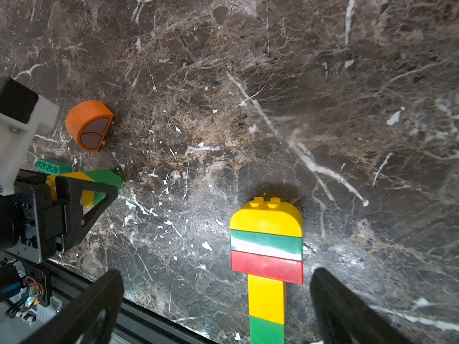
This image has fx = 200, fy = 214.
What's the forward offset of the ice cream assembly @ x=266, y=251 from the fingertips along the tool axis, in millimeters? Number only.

63

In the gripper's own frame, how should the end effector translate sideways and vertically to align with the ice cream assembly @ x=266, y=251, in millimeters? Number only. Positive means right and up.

(+43, -51)

